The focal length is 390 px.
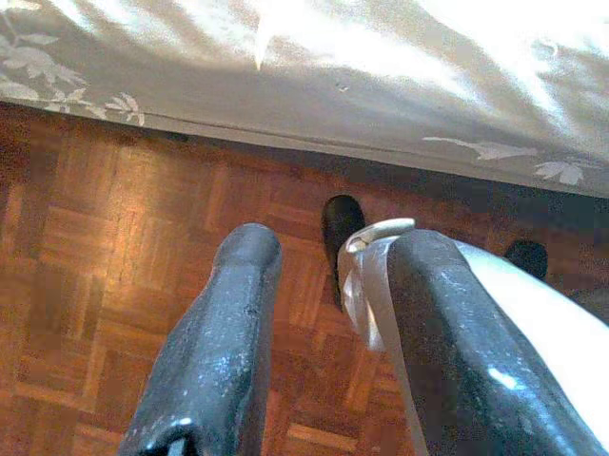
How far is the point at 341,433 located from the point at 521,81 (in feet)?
2.21

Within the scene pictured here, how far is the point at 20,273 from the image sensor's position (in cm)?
70.0

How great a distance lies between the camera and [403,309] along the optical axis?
0.302 ft

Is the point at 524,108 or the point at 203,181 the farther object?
the point at 203,181

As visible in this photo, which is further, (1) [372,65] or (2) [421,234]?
(1) [372,65]

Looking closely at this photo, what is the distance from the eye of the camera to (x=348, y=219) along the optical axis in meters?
0.61

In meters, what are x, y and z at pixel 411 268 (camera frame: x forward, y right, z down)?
(0.085, 0.023, 0.009)

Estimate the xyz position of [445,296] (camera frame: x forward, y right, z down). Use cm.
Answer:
(6.8, 2.5, 1.2)

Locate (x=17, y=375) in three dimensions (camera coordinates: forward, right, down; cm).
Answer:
(72.7, -57.0, 28.7)

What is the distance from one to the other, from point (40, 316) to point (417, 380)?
835mm

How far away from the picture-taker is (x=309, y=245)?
663 millimetres

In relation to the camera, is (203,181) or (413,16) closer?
(413,16)

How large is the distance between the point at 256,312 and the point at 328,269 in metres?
0.61

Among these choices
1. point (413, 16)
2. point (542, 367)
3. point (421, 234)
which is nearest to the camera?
point (542, 367)

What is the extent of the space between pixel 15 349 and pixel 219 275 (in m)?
0.88

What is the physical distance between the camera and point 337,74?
244 millimetres

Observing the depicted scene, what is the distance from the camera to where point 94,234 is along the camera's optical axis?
68.0cm

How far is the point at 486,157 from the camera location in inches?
11.36

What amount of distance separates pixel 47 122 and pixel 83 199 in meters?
0.15

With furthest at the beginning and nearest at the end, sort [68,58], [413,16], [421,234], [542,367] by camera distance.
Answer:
[68,58] > [413,16] > [421,234] > [542,367]

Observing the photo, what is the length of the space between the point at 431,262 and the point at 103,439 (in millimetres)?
881

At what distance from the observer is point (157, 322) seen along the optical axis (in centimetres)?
69.1

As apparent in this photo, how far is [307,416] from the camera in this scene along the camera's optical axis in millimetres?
699
